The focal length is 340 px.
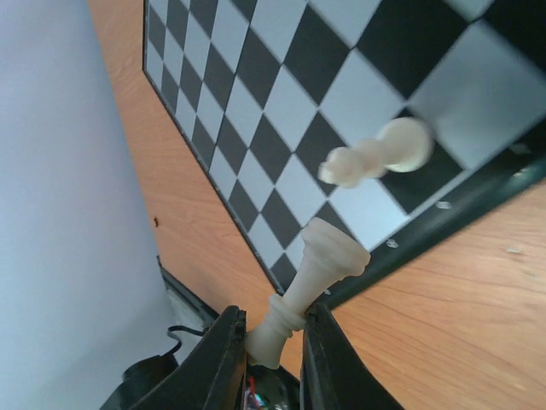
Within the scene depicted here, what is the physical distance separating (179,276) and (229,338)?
0.484 meters

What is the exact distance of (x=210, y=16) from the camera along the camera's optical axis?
202 mm

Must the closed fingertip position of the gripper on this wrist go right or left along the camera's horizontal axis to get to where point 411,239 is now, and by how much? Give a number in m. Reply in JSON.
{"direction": "right", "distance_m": 0.056}

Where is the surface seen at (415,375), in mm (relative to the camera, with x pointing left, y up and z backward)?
(-79, -95, -183)

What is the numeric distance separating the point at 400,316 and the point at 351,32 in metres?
0.141

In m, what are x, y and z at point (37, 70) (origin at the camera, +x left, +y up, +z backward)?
(0.352, 0.198, -0.493)

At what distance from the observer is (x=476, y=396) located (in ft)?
0.508

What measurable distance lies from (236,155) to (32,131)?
0.441 m

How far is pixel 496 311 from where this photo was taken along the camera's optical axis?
0.440 ft

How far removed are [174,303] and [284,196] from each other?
503mm

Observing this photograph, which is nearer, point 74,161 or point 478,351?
point 478,351

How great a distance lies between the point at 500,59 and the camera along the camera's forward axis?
9.3 cm

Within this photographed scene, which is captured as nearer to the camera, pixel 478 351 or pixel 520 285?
pixel 520 285

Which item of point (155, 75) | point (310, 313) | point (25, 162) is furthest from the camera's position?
point (25, 162)

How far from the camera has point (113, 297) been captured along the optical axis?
60.5 centimetres

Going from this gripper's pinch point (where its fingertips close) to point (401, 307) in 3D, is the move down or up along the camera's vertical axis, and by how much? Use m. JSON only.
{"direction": "down", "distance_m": 0.022}

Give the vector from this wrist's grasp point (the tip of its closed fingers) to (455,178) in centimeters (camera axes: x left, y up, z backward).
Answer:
(-6.2, 4.1, -1.8)

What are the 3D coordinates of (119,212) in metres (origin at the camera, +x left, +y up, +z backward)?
(0.271, -0.016, -0.587)

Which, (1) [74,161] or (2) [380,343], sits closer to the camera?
(2) [380,343]

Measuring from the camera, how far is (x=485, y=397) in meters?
0.151

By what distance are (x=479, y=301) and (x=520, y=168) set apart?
6.7 centimetres

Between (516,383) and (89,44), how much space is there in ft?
2.099

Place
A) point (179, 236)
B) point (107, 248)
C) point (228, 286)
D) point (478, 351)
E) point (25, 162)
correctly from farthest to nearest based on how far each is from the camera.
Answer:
point (107, 248) → point (25, 162) → point (179, 236) → point (228, 286) → point (478, 351)

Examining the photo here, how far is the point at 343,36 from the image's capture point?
0.131 metres

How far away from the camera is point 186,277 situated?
1.618ft

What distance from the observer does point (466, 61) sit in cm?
10.0

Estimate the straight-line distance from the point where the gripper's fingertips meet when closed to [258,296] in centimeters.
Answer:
22.5
